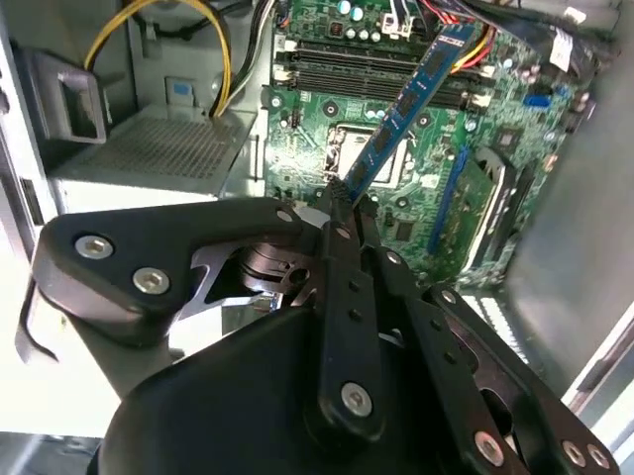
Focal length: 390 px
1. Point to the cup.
The camera can't see the cup from here.
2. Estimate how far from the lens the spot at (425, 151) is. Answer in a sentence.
It's 12.9 inches away.
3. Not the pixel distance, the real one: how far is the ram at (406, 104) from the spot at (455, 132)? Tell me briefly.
~7.3 inches
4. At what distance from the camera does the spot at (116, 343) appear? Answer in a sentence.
I'd say 2.7 inches.
